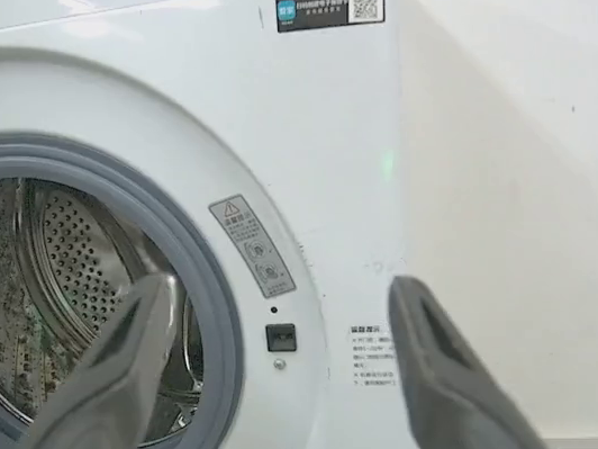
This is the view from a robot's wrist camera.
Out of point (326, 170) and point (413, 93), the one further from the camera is point (413, 93).
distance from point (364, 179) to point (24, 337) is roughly 363 mm
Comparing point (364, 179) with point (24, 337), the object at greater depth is point (24, 337).
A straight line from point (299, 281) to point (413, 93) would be 523 mm long.
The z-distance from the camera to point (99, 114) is 396 mm.
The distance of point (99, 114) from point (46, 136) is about 48 mm.
